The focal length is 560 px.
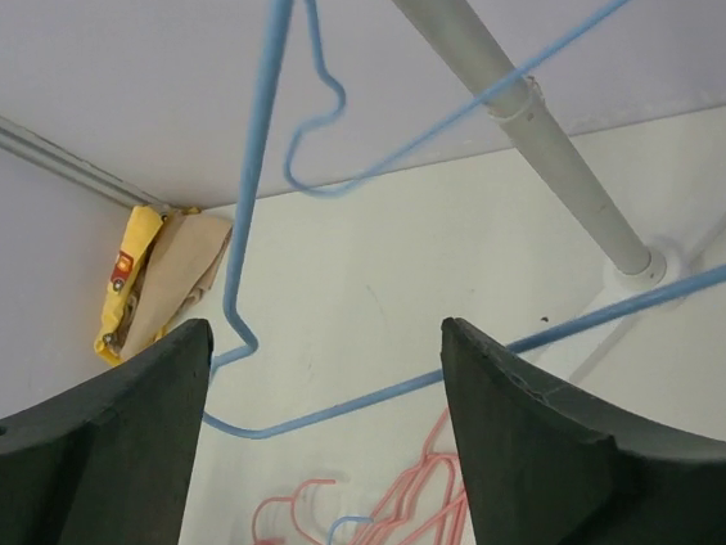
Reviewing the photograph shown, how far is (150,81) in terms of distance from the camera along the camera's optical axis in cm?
58.9

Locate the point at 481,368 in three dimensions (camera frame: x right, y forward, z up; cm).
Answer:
(2.3, 11.2, -1.9)

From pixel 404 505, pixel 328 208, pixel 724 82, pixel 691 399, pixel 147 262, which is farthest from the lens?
pixel 147 262

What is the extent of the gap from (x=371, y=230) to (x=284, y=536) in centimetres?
34.8

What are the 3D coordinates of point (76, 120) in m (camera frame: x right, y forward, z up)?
(-0.376, 0.700, 0.199)

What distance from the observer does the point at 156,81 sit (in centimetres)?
58.7

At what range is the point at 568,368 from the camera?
0.45 m

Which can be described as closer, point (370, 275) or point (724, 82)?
point (724, 82)

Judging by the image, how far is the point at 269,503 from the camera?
60.8 centimetres

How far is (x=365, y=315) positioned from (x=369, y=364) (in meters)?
0.06

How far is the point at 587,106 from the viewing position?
0.50 metres

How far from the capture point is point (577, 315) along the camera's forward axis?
47.2cm

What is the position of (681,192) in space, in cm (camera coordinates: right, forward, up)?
(25.7, 46.2, 6.5)

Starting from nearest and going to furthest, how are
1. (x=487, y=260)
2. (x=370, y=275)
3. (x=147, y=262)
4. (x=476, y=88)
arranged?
(x=476, y=88) → (x=487, y=260) → (x=370, y=275) → (x=147, y=262)

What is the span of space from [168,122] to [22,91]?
190 millimetres

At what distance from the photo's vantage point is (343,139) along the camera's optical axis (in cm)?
62.5

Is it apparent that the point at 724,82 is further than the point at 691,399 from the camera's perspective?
Yes

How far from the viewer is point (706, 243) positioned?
0.43 meters

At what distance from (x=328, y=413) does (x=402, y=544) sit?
148mm

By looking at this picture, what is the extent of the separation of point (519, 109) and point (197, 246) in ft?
2.14

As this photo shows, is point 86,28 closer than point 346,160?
Yes

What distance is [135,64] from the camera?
0.56 meters

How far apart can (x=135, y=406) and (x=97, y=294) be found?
858 mm
